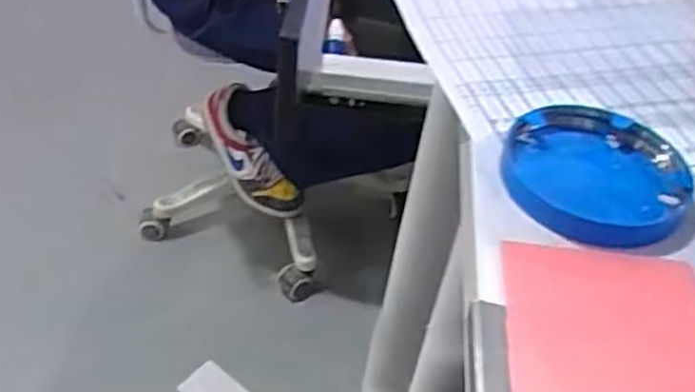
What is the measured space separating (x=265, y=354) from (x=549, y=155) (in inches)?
43.79

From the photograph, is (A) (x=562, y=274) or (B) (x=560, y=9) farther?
(B) (x=560, y=9)

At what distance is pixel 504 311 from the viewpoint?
0.271 meters

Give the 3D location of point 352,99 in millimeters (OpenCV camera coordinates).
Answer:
(4, -84, 629)

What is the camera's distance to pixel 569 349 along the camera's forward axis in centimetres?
26.1

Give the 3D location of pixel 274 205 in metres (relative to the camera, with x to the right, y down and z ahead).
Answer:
(-0.135, 0.018, 1.325)

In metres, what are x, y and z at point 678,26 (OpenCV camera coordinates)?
(0.200, -0.103, 0.449)

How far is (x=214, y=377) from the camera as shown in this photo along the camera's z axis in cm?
118.0

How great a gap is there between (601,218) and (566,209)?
0.55 inches

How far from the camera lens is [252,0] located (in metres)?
0.988

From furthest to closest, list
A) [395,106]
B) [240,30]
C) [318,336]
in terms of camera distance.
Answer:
[318,336], [240,30], [395,106]

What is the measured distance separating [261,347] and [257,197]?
11.43 inches

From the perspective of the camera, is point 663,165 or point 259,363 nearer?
point 663,165

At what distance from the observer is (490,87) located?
38.1cm

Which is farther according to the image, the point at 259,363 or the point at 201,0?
the point at 259,363

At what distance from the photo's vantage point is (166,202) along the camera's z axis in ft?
4.396

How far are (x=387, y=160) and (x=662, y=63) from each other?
73.1cm

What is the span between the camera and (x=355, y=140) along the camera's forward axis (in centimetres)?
109.3

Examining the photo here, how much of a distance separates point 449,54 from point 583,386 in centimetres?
20.5

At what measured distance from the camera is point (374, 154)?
113.0 cm

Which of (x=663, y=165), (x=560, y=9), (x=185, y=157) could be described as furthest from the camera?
(x=185, y=157)

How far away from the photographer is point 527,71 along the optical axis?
1.301 feet

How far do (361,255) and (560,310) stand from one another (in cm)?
118.5
